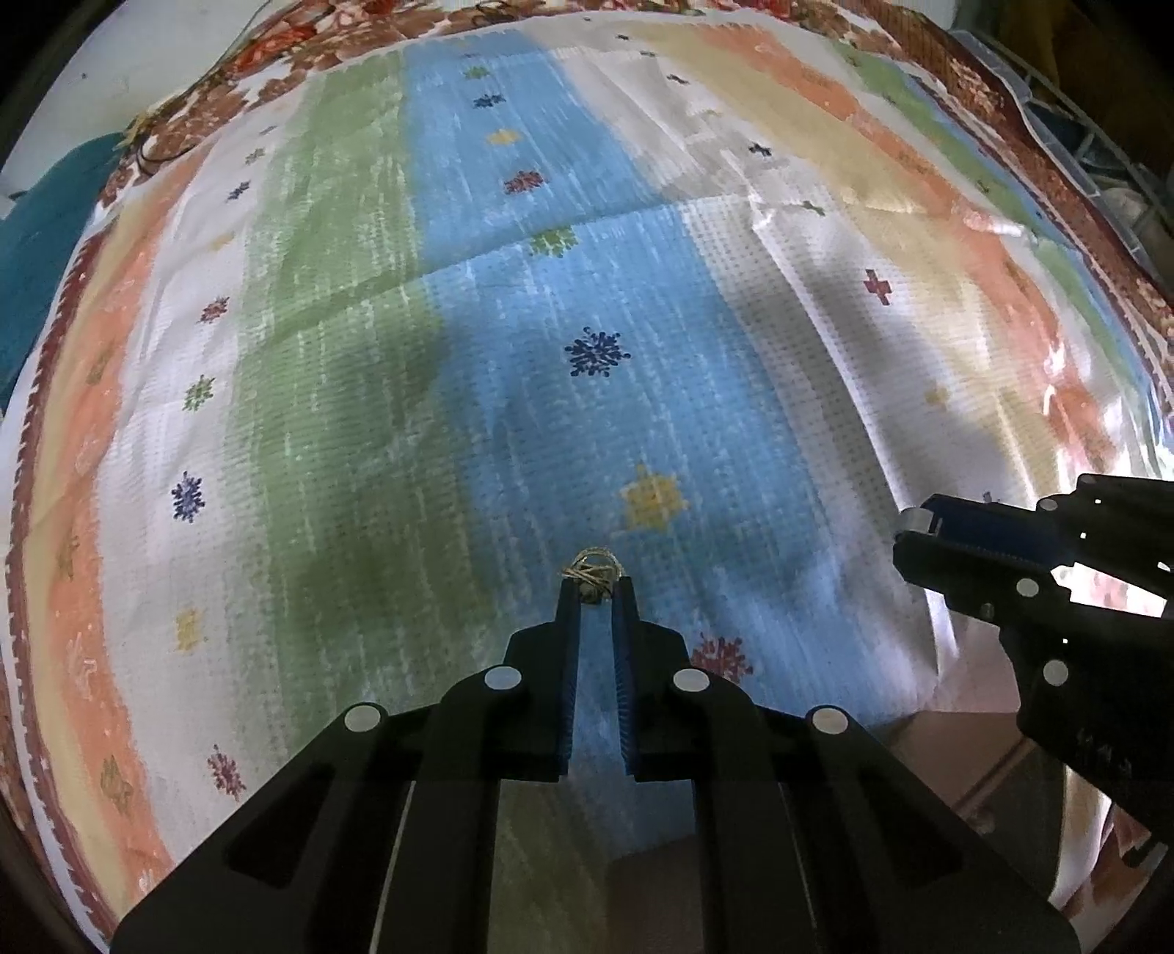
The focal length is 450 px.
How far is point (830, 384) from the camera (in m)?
0.16
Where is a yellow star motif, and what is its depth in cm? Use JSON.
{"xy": [654, 500], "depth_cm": 14.7}
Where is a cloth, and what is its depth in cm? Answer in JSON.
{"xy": [514, 331], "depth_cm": 16.4}
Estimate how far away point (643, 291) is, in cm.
17.0
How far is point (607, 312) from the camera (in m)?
0.17
